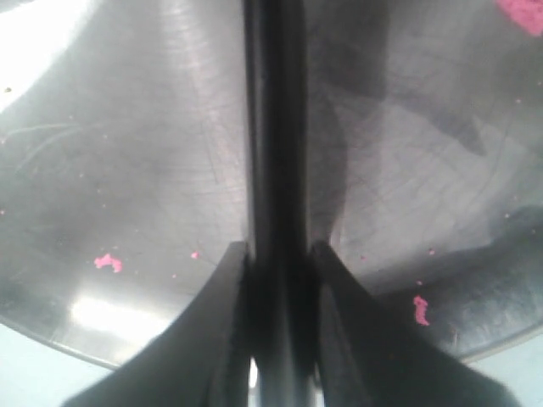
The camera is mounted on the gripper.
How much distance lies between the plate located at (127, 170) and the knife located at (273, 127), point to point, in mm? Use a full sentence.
The actual distance between the plate located at (127, 170) and the knife located at (273, 127) is close to 45mm.

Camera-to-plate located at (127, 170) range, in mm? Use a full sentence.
The plate located at (127, 170) sits 113mm from the camera.

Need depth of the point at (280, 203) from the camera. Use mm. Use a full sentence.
The distance between the lens and the point at (280, 203) is 96mm.

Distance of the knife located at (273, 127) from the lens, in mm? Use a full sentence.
The camera sees the knife located at (273, 127) at a depth of 92mm.

